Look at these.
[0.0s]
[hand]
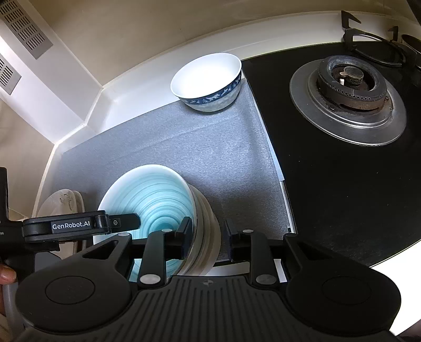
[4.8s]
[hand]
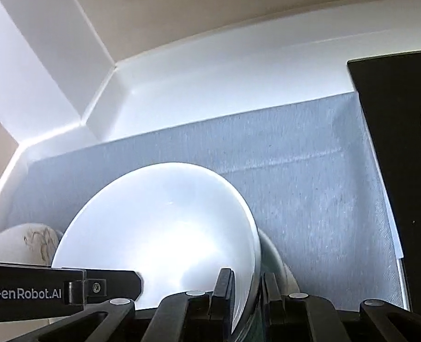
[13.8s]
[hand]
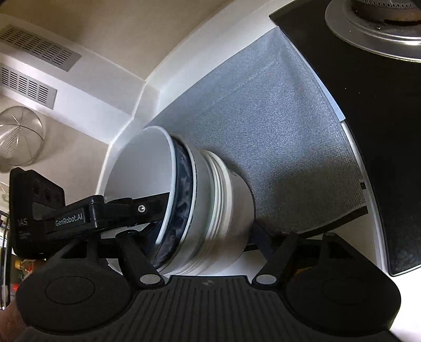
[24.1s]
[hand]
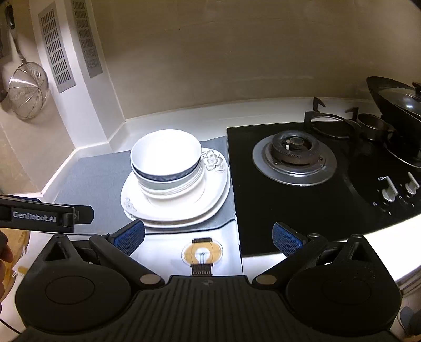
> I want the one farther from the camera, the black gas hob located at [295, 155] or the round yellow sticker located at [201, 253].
the black gas hob
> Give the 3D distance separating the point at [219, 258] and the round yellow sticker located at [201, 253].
28 millimeters
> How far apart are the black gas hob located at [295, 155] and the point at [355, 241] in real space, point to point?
347 millimeters
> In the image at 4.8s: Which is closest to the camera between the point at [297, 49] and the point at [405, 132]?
the point at [405, 132]
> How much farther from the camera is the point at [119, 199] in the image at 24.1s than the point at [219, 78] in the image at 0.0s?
112 millimeters
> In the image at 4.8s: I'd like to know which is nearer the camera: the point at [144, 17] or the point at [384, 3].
the point at [384, 3]
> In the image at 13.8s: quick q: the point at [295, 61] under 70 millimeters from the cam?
nope
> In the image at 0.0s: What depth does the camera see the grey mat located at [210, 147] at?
276 millimeters
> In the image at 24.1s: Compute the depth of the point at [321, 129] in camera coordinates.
520 millimeters
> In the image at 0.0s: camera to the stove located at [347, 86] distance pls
195 millimeters
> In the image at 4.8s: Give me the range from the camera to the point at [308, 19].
458 millimeters
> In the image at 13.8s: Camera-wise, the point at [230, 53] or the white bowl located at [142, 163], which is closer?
the white bowl located at [142, 163]
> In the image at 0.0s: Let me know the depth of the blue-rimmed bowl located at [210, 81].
314 millimeters
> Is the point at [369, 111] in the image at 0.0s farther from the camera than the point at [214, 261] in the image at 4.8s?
yep
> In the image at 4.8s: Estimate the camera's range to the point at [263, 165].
349 millimeters
